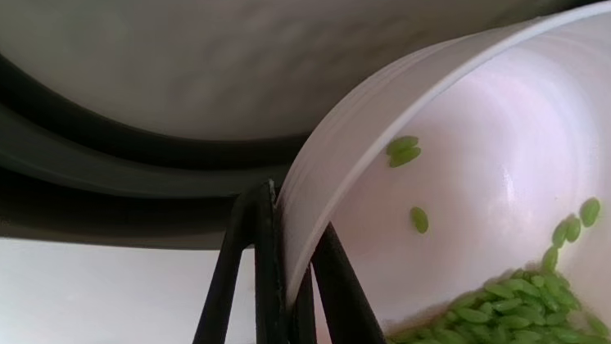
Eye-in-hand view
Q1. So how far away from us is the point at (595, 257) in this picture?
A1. 0.181 metres.

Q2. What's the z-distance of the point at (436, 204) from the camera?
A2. 0.176 metres.

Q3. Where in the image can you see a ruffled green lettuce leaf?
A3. I can't tell, because I don't see any ruffled green lettuce leaf.

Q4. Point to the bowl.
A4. (598, 131)

